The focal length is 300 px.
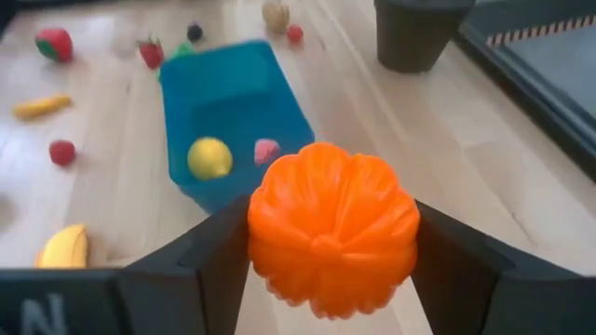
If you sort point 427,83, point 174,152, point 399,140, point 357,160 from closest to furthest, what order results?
1. point 357,160
2. point 174,152
3. point 399,140
4. point 427,83

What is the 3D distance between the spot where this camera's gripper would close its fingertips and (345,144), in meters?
0.249

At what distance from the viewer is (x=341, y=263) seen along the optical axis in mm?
82

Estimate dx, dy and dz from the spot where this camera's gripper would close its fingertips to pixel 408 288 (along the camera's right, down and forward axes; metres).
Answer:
(0.084, 0.083, 0.145)

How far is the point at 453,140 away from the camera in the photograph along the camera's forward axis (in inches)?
13.70

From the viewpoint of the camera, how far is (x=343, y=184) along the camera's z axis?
8.8cm

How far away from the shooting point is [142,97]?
1.353ft

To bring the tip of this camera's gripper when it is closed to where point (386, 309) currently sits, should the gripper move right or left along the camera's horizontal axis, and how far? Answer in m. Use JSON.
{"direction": "right", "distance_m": 0.063}

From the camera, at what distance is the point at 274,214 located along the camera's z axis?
0.087 metres

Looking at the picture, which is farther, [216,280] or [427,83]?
[427,83]

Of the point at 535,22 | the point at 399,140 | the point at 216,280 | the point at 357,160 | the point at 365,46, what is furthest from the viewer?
the point at 535,22

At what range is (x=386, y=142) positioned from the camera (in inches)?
13.77

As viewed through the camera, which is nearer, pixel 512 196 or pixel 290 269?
pixel 290 269

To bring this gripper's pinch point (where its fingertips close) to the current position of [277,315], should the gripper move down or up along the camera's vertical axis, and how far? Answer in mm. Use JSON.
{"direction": "down", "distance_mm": 102}

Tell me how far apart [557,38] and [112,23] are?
6.939ft

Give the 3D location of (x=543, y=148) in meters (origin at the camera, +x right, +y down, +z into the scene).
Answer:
(0.276, -0.021, 0.336)

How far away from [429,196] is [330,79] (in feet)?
0.686

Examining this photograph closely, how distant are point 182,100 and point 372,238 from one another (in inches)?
13.82

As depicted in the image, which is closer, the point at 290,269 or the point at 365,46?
the point at 290,269

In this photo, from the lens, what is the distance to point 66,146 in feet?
1.116

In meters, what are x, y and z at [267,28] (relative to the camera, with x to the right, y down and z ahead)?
(-0.047, -0.232, 0.506)

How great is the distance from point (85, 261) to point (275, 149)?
0.647 feet

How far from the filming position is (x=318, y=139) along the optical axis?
0.356 meters

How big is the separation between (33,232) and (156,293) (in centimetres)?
35.2

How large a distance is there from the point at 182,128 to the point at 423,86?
31.3cm

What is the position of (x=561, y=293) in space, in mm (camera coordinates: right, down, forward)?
(42, 20, 47)

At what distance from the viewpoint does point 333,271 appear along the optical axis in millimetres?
83
